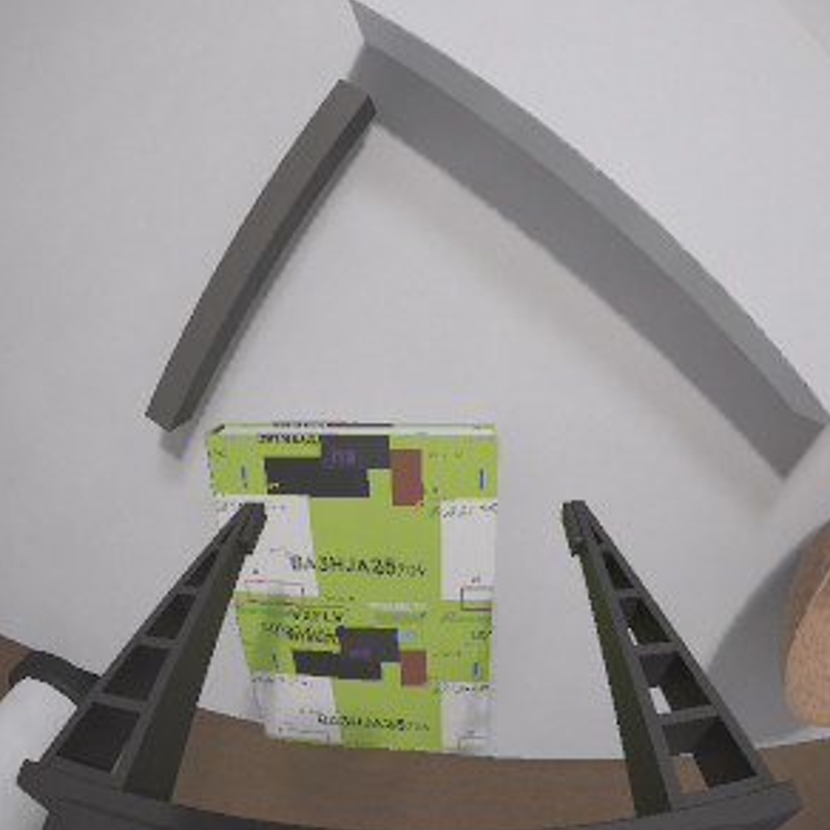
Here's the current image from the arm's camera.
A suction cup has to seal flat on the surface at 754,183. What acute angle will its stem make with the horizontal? 90 deg
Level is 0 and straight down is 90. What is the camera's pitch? 76 deg
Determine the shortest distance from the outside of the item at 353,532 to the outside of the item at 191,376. 13 millimetres
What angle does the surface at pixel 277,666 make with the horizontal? 0 deg
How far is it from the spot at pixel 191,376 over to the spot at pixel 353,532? 91 millimetres
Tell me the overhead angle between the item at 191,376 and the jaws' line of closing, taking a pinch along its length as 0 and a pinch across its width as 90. 55 deg
